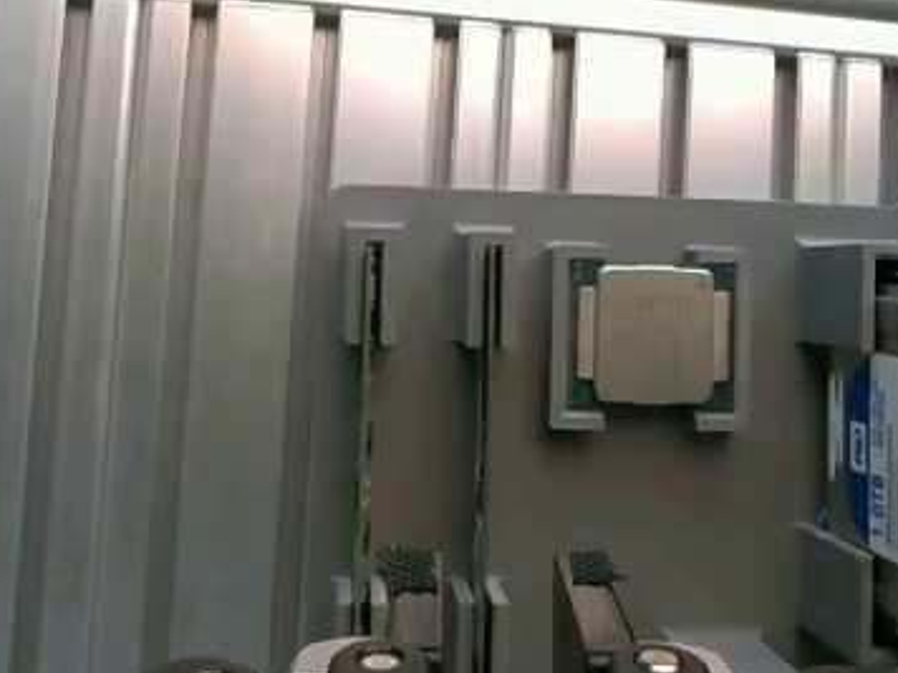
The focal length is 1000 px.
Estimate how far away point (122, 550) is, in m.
0.31
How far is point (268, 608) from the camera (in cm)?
31.2
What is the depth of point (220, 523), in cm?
31.2
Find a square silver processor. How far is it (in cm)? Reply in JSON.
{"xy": [657, 349], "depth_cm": 31.2}
